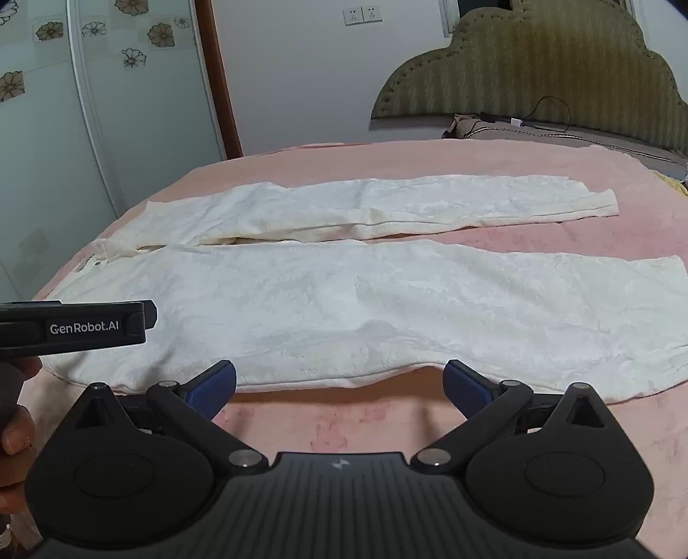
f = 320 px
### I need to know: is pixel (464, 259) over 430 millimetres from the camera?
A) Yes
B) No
B

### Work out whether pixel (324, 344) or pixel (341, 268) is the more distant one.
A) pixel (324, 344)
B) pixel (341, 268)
B

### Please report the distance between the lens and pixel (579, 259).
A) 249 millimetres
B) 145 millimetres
A

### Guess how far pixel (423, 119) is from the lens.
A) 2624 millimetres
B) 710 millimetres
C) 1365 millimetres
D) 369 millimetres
C

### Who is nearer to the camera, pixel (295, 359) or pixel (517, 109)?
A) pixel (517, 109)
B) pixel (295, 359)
B

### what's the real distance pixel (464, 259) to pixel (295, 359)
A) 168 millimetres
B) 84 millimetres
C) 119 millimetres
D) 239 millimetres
A

